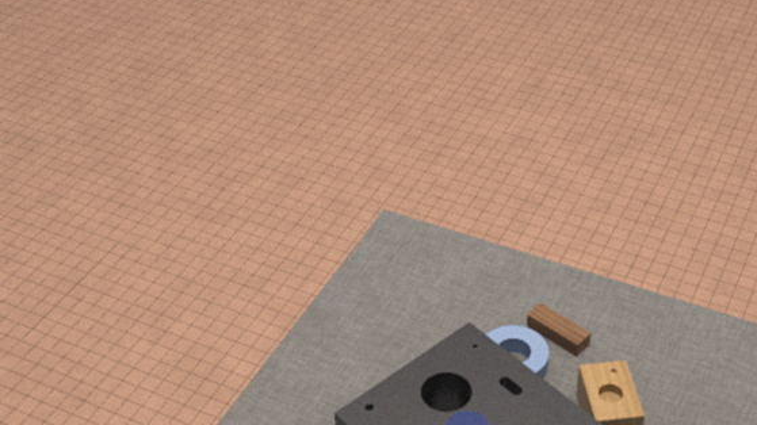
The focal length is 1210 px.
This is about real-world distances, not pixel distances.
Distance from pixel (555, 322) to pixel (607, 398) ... 11.1 cm
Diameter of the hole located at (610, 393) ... 2.1 cm
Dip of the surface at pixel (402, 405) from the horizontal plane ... 0 deg
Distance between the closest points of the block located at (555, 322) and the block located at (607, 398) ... 4.5 cm
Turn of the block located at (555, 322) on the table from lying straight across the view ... 44 deg
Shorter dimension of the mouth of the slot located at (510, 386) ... 1.1 cm
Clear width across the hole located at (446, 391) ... 4.3 cm
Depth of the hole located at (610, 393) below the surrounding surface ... 1.0 cm
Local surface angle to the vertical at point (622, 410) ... 88 deg
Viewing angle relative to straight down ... 49 deg
